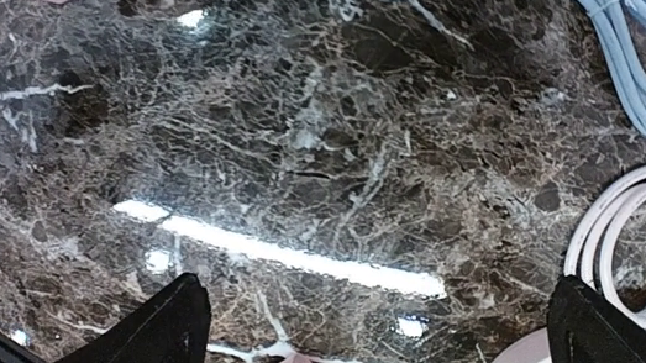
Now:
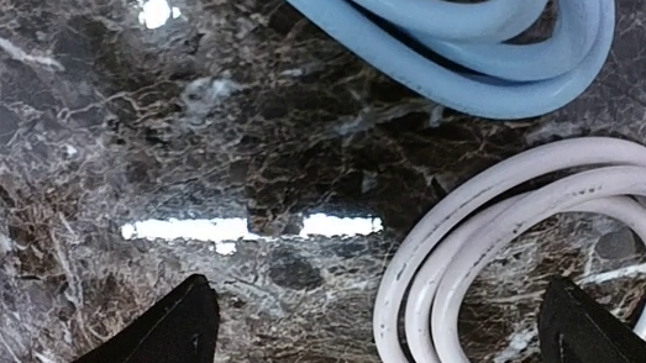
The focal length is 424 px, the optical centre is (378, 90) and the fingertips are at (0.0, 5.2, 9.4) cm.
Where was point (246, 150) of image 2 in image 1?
[559, 128]
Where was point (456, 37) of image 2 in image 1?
out of view
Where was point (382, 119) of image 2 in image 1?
[615, 132]
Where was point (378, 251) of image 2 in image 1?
[589, 196]
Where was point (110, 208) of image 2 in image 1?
[459, 137]
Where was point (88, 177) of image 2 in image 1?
[454, 114]
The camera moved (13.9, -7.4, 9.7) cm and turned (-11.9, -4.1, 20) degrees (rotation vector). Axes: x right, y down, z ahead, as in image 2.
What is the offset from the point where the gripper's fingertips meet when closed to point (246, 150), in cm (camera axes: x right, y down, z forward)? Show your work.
Match in image 1: (559, 128)
Lens distortion: too large to triangulate
Depth by eye: about 10.4 cm
Right of the camera: about -3.4 cm
Down from the camera: about 1.5 cm
From the fingertips = (right, down, depth) - fingertips = (-3.4, 1.5, 10.4) - (0.0, 5.2, 9.4) = (-3.4, -3.7, 1.0) cm
Would the fingertips close on that exact spot? no
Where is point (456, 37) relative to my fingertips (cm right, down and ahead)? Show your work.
Match in image 1: out of view, so can't triangulate
Depth by eye: about 7.4 cm
Right of the camera = (x - centre x) * depth / focal length = (456 - 378) * 7.4 / 424 = 1.4 cm
Down from the camera = (y - centre y) * depth / focal length = (37 - 90) * 7.4 / 424 = -0.9 cm
From the fingertips = (right, down, depth) - fingertips = (1.4, -0.9, 7.4) - (0.0, 5.2, 9.4) = (1.4, -6.1, -2.0) cm
Would the fingertips close on that exact spot? no
